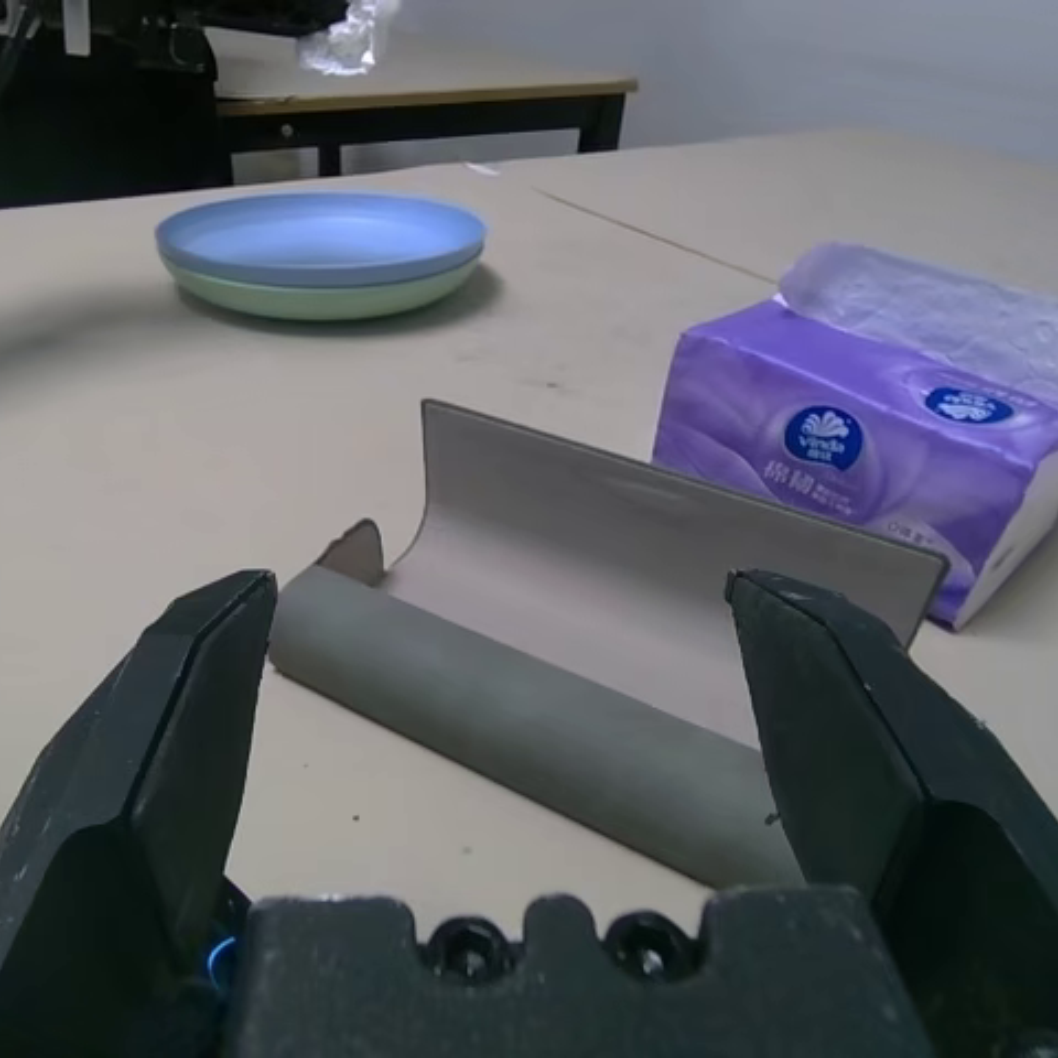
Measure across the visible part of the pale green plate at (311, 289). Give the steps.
Physical size ≈ 14.7 cm
Opposite edges: (188, 291), (459, 288)
Size in the image = √((459 - 188)² + (291 - 288)²) = 271 px
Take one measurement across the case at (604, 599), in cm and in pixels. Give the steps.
Physical size ≈ 9.6 cm
Opposite edges: (513, 790), (665, 474)
Size in the image = √((665 - 513)² + (790 - 474)²) = 351 px
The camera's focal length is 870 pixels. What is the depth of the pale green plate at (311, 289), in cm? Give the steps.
Depth = focal length · physical size / size in the image = 870 · 14.7 / 271 = 47.2 cm
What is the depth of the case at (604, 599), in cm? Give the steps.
Depth = focal length · physical size / size in the image = 870 · 9.6 / 351 = 23.8 cm
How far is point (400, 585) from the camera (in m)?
0.278
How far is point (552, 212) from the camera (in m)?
0.691
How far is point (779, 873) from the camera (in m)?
0.181
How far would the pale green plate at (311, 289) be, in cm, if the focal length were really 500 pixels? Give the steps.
Depth = focal length · physical size / size in the image = 500 · 14.7 / 271 = 27.1 cm
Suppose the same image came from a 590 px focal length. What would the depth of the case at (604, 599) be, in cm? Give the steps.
Depth = focal length · physical size / size in the image = 590 · 9.6 / 351 = 16.1 cm
